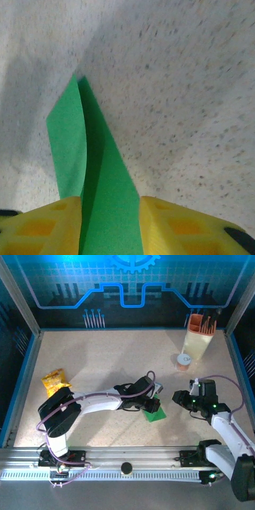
[request] Is the paper at (96, 154) on the gripper's line, within 3 cm? Return a boolean.
[reply] false
